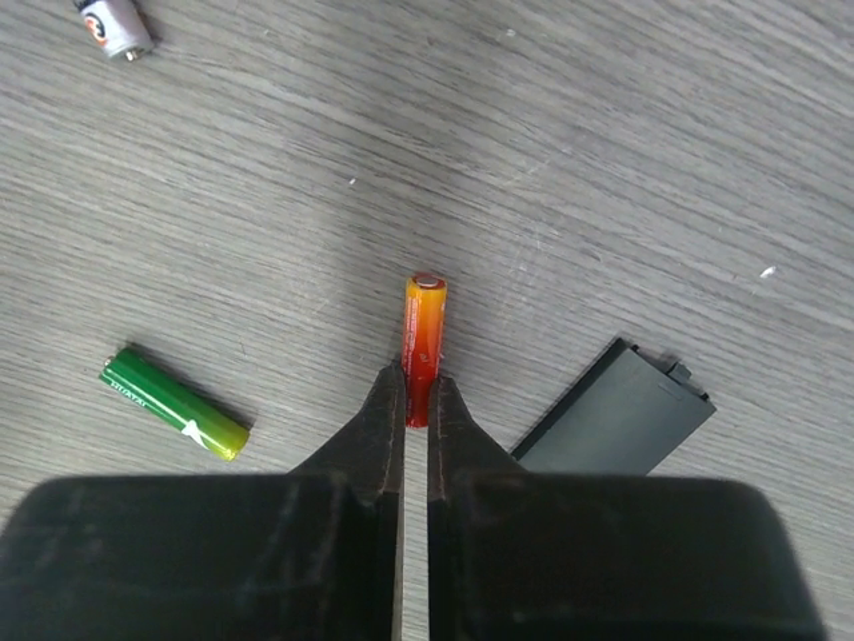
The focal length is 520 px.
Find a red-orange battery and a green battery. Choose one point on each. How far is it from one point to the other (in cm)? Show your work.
Red-orange battery: pixel (424, 287), depth: about 13.0 cm
Green battery: pixel (126, 373), depth: about 13.9 cm
Gap across the image: about 8.3 cm
Depth gap = 13.9 - 13.0 = 0.9 cm
Straight-line distance = sqrt(gap across the image^2 + depth gap^2) = sqrt(8.3^2 + 0.9^2) = 8.3 cm
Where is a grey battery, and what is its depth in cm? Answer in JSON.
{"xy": [114, 23], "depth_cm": 10.4}
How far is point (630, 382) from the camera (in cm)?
14.7
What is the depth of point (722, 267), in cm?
13.8
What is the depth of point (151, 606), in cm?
2.9
